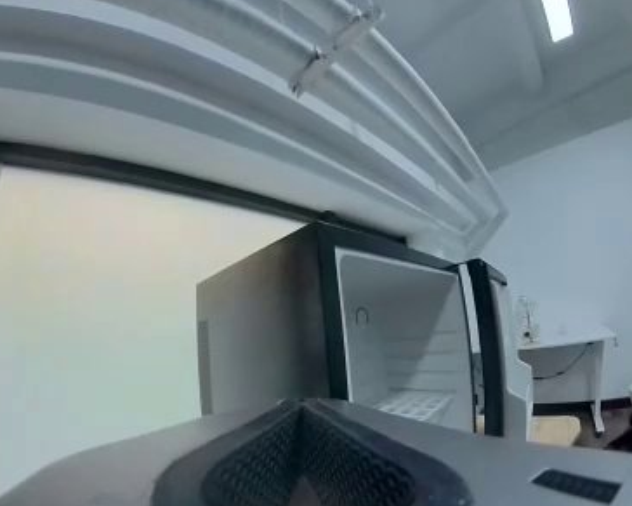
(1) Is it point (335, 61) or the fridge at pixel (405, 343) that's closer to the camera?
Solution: The fridge at pixel (405, 343) is nearer.
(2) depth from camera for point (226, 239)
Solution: Point (226, 239) sits about 110.8 cm away.
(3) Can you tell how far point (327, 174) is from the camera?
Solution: Around 123.8 cm.
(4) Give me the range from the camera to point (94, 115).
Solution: Somewhere near 60.7 cm.
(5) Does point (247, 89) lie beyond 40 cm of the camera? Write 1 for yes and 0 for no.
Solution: 1
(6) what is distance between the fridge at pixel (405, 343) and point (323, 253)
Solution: approx 41.8 cm
